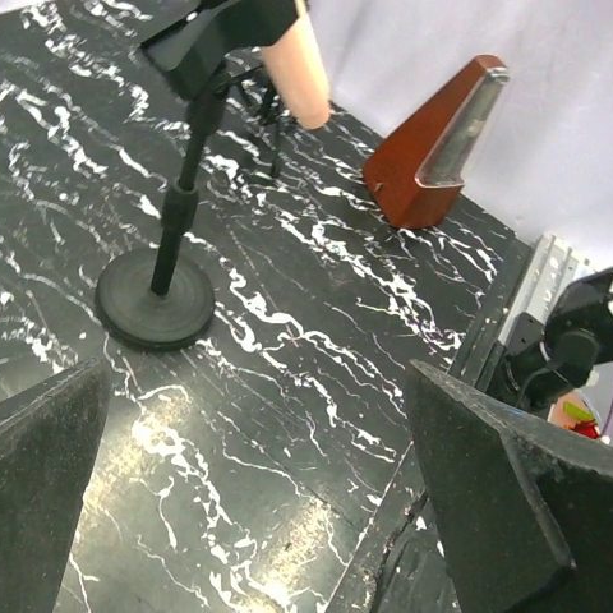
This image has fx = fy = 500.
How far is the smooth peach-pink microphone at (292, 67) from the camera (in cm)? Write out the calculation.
Actual size ≈ 3.4 cm
Opposite edges: (270, 74), (320, 59)
Size in the image = √((320 − 270)² + (74 − 59)²) = 52 px
Distance = focal length × actual size / size in the image = 500 × 3.4 / 52 = 32.7 cm
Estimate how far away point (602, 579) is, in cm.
6.6
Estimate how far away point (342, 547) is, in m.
0.40
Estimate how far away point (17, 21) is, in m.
0.64
